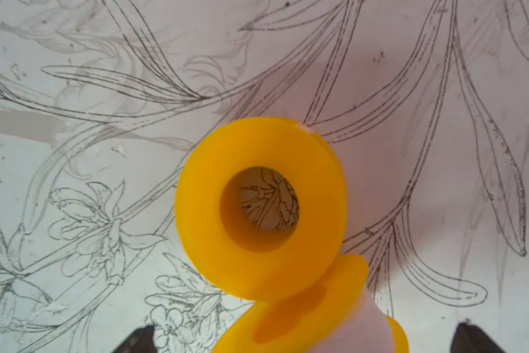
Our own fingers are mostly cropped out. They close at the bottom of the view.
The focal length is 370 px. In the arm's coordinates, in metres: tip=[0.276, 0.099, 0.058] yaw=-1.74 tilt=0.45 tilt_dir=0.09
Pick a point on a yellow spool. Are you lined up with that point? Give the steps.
Yellow spool: pixel (260, 265)
Going straight down, the gripper lands at: (307, 350)
Offset right in the image ≈ -0.019 m
Offset up in the image ≈ 0.011 m
Image right, in the arm's axes = (cos(yaw), sin(yaw)) = (cos(-1.74), sin(-1.74)) = (-0.168, -0.986)
Image up, in the arm's axes = (-sin(yaw), cos(yaw)) = (0.986, -0.168)
Move = offset right * image right + offset up * image up = -0.019 * (-0.168, -0.986) + 0.011 * (0.986, -0.168) = (0.014, 0.017) m
Target = tip + move = (0.276, 0.099) + (0.014, 0.017) = (0.290, 0.116) m
Length of the move = sqrt(0.014^2 + 0.017^2) = 0.022 m
Lined up (within 0.02 m)? 0.022 >= 0.02, so no
